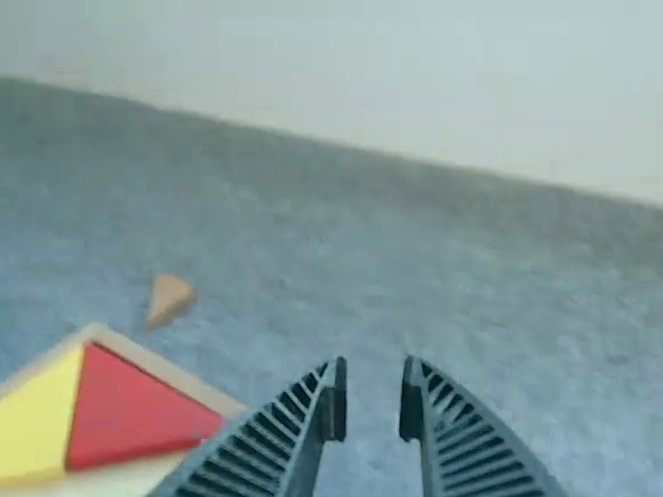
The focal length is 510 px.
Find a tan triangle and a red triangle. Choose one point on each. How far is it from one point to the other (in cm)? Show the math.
Tan triangle: pixel (169, 297), depth ≈ 28.9 cm
Red triangle: pixel (132, 413), depth ≈ 22.4 cm
Gap in the image plane ≈ 4.8 cm
Depth gap = 28.9 - 22.4 = 6.5 cm
Straight-line distance = sqrt(gap in the image plane^2 + depth gap^2) = sqrt(4.8^2 + 6.5^2) = 8.1 cm
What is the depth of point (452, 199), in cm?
41.6
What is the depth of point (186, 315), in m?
0.28
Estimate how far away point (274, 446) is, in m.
0.10
